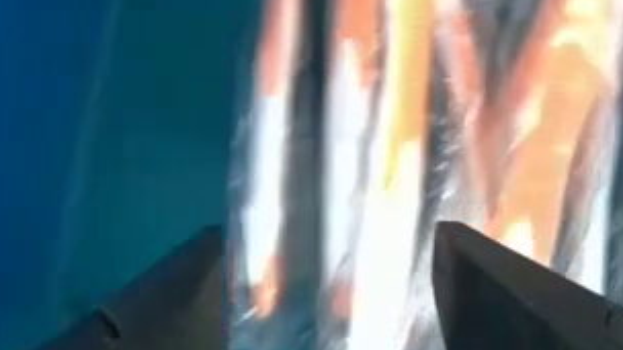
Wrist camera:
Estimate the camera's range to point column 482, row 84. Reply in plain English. The depth is 13.4 cm.
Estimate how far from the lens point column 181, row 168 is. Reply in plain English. Roughly 18.0 cm from the viewpoint.
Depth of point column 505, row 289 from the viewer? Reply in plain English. 8.0 cm.
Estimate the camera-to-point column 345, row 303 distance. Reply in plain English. I'd say 15.7 cm.
